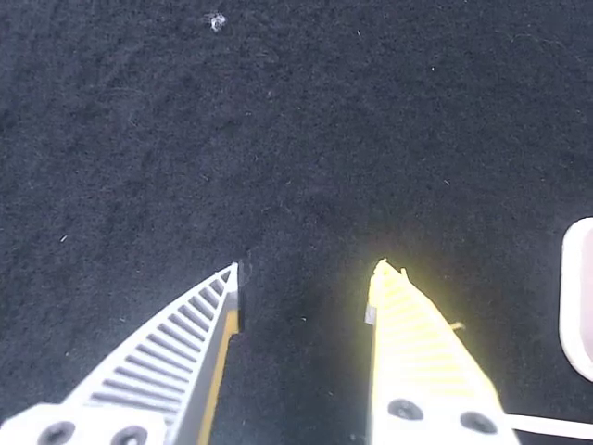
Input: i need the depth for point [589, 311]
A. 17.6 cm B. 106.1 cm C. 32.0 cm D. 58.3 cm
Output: A
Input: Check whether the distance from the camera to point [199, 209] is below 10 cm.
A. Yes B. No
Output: B
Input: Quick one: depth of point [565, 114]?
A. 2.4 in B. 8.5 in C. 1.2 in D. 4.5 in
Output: B
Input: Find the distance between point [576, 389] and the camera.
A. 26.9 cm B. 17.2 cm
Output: B
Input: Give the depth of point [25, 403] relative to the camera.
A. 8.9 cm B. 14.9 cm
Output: B
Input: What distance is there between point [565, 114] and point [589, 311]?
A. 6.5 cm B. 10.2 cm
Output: B
